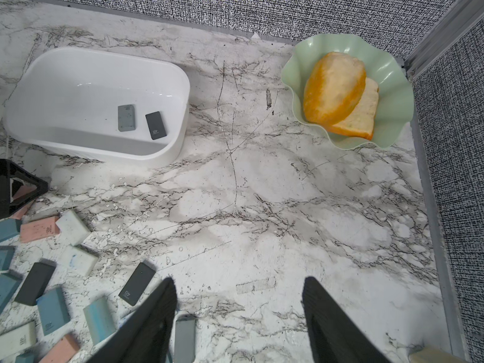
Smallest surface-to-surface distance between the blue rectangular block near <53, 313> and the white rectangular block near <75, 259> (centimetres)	2.3
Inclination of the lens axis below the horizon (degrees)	70
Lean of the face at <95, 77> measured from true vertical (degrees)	11
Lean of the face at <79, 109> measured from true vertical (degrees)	87
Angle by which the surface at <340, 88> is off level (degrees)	22
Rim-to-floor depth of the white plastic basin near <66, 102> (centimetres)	6.4
